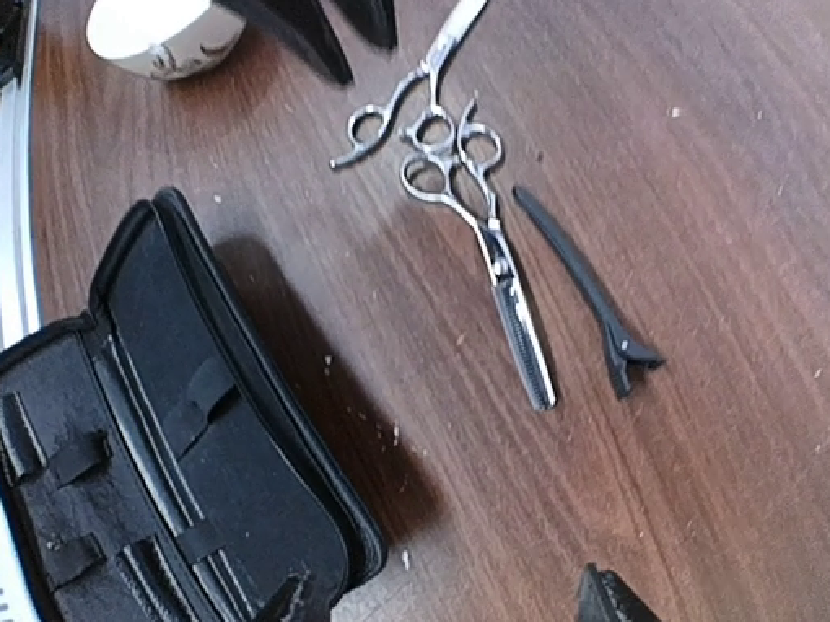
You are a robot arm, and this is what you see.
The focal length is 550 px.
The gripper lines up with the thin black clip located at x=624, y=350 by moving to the right.
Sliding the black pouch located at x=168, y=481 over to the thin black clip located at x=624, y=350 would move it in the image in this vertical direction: up.
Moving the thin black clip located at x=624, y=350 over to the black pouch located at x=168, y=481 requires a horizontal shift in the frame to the left.
